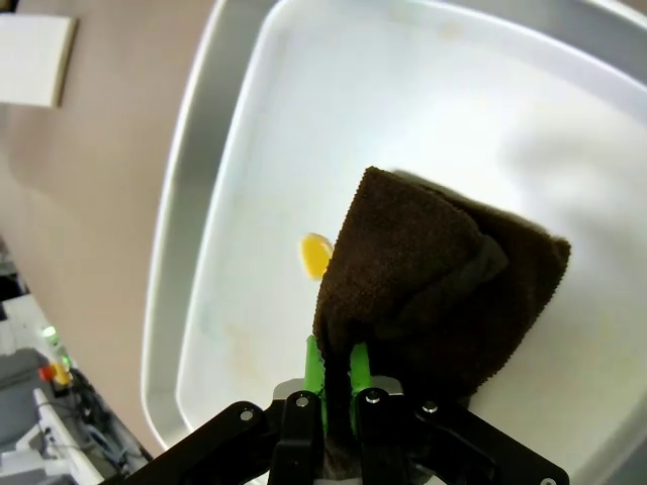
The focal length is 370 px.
**Question:** Let me know the depth of the surface at (254, 41).
[A] 4.3 in [B] 6.8 in [C] 2.7 in [D] 1.7 in
**Answer:** [B] 6.8 in

**Question:** Give me the range from the camera to the surface at (460, 67).
[A] 2.4 in [B] 5.2 in
**Answer:** [B] 5.2 in

**Question:** Report the depth value at the surface at (341, 96).
[A] 3.1 in [B] 4.4 in [C] 8.9 in [D] 6.3 in
**Answer:** [D] 6.3 in

**Question:** What is the depth separation between the surface at (169, 195) and the surface at (91, 291), the farther of the two?
[A] 2.5 in [B] 11.8 in [C] 25.7 in [D] 5.4 in
**Answer:** [D] 5.4 in

